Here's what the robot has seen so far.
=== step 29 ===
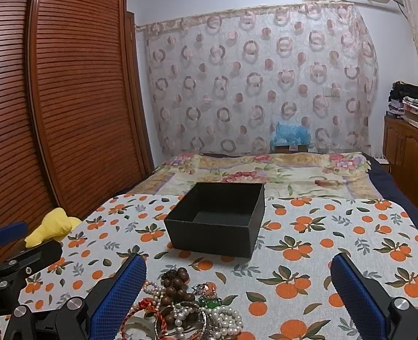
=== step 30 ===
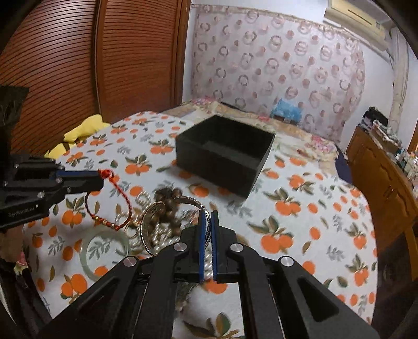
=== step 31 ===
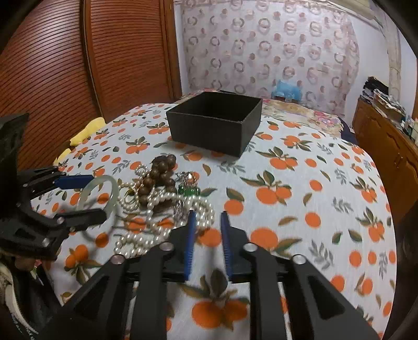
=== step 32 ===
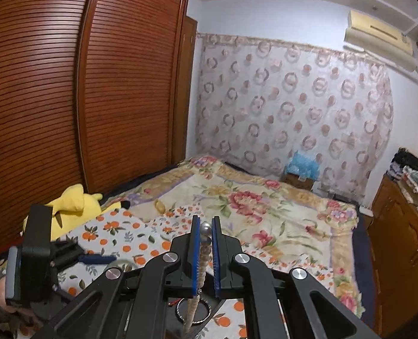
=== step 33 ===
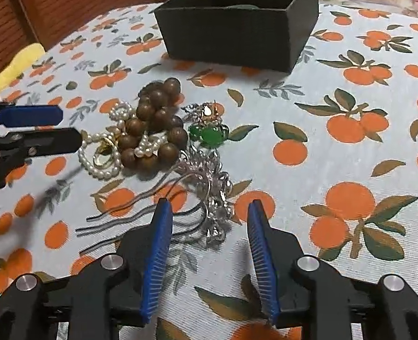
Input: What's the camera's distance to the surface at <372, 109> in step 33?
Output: approx. 0.18 m
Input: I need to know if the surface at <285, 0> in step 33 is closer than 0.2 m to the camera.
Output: no
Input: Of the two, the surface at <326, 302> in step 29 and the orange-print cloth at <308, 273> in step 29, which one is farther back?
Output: the orange-print cloth at <308, 273> in step 29
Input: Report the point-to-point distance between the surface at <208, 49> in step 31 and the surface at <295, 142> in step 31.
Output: approx. 2.14 m
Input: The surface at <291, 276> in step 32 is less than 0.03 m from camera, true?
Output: no
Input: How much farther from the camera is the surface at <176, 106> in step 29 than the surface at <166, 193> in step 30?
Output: 2.11 m
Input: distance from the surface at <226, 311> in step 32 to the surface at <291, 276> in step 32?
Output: approx. 0.29 m
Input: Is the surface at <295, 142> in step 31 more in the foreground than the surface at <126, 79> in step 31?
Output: yes
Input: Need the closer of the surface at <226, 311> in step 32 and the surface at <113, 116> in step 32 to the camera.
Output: the surface at <226, 311> in step 32
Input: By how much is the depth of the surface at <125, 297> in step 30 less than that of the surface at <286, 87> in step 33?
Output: 0.17 m
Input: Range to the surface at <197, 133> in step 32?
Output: approx. 2.39 m
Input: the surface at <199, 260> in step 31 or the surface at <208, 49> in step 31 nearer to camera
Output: the surface at <199, 260> in step 31
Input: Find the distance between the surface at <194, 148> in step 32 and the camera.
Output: approx. 2.49 m
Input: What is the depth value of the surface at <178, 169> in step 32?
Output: approx. 1.34 m
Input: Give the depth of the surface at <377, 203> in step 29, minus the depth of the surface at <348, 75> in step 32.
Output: -0.92 m
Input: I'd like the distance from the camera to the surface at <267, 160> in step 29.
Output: approx. 1.45 m
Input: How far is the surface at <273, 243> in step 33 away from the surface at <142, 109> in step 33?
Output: approx. 0.14 m
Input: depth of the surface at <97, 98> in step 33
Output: approx. 0.26 m
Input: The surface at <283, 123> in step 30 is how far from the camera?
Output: approx. 1.23 m
